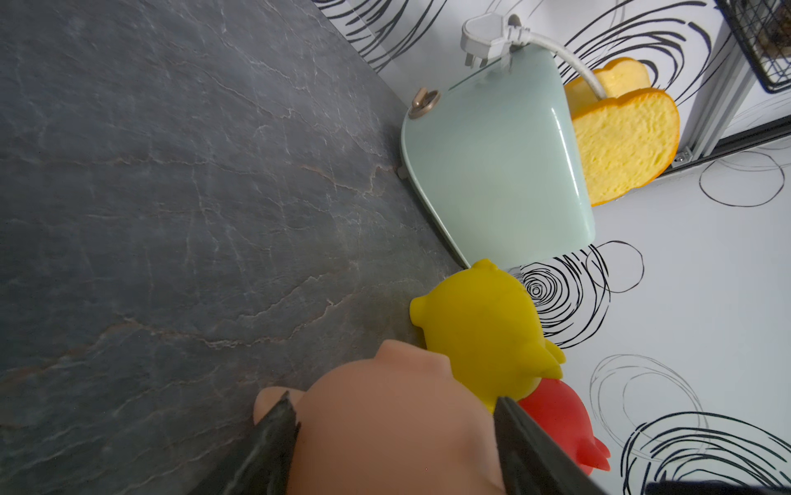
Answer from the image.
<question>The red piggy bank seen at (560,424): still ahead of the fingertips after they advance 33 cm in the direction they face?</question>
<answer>no</answer>
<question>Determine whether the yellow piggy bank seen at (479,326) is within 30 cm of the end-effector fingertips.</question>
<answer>yes</answer>
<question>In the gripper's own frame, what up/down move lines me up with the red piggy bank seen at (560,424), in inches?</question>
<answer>down: 9.0 in</answer>
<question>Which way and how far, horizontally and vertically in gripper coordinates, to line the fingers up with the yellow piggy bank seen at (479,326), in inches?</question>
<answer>right: 2.7 in, then down: 2.4 in</answer>
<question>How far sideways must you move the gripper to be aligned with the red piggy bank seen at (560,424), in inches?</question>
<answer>right: 7.8 in</answer>
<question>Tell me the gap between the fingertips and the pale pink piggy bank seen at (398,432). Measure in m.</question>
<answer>approximately 0.008 m</answer>
